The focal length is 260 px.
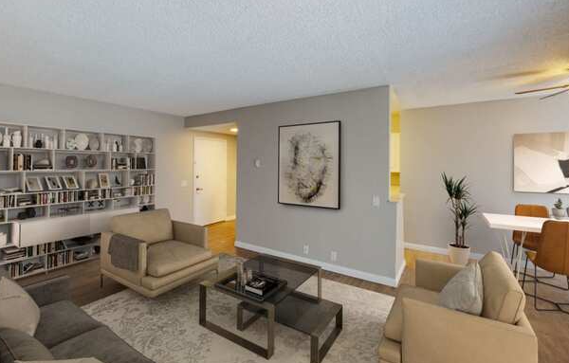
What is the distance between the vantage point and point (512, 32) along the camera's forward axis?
1991 millimetres

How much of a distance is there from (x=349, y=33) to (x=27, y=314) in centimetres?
280

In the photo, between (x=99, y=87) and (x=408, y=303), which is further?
(x=99, y=87)

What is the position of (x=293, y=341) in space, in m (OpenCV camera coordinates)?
(0.08, 1.36, 2.15)

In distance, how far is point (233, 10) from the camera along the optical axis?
5.83 feet

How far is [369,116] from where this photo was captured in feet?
11.1

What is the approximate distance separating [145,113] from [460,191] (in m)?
5.53

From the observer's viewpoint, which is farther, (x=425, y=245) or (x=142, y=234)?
(x=425, y=245)

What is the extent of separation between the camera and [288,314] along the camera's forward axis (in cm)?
215

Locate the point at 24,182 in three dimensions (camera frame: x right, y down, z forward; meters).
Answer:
(-3.48, 0.02, 3.46)

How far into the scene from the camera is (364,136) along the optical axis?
3409 mm

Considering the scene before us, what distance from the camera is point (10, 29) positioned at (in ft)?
6.69

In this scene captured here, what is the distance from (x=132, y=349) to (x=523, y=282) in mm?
4178

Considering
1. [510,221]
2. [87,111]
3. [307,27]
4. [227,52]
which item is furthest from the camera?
[87,111]

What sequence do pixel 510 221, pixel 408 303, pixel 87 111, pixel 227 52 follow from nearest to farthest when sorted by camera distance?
1. pixel 408 303
2. pixel 227 52
3. pixel 510 221
4. pixel 87 111

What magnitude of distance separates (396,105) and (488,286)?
3233 mm

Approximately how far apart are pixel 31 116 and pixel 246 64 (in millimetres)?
3249

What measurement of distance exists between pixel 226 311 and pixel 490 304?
86.1 inches

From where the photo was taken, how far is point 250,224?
4.52 meters

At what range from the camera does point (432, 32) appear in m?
2.01

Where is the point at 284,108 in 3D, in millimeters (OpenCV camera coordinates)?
(-7, -1151, 4100)

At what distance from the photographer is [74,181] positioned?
401 centimetres

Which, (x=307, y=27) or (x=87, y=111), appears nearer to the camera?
(x=307, y=27)
